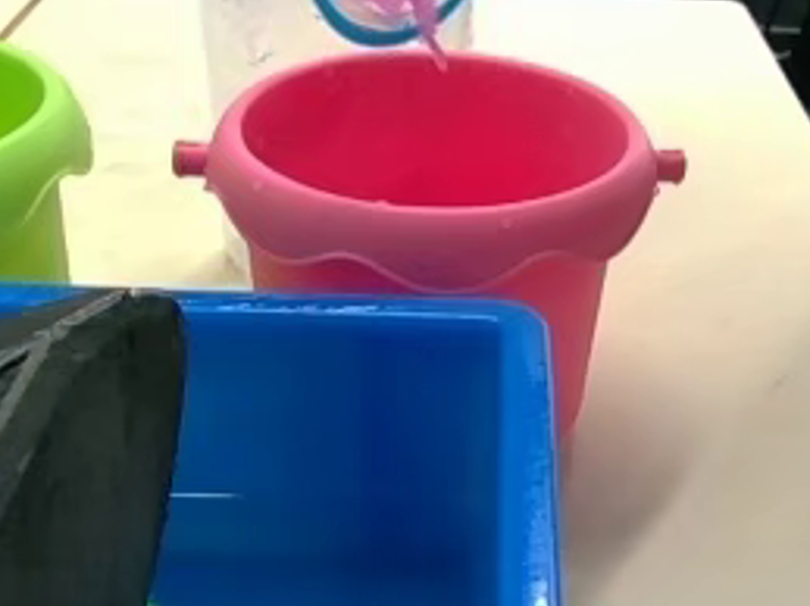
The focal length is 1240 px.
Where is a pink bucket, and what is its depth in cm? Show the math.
Location: (373, 173)
Endpoints: (238, 98), (605, 273)
Span in pixels = √((605 − 238)² + (273 − 98)²) = 407 px
Real span ≈ 10.4 cm
Depth = focal length × real span ÷ span in pixels = 1240 × 10.4 ÷ 407 = 31.7 cm
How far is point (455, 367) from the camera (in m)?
0.263
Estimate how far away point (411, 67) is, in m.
0.338
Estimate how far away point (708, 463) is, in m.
0.353
